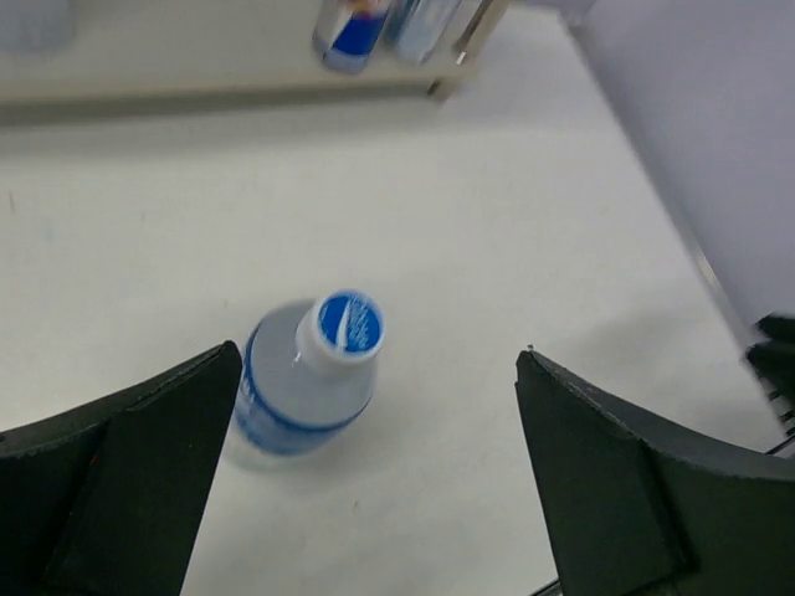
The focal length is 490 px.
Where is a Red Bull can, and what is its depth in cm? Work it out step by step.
Location: (349, 25)
Endpoints: (317, 22), (376, 39)
Span in pixels = √((376 - 317)² + (39 - 22)²) = 61 px
Physical span ≈ 5.2 cm
Depth = focal length · physical span / span in pixels = 490 · 5.2 / 61 = 41.8 cm
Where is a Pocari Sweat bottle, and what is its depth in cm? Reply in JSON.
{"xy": [307, 384], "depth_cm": 19.4}
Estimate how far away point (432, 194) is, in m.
0.51
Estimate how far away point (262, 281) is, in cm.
39.3
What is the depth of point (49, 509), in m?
0.07
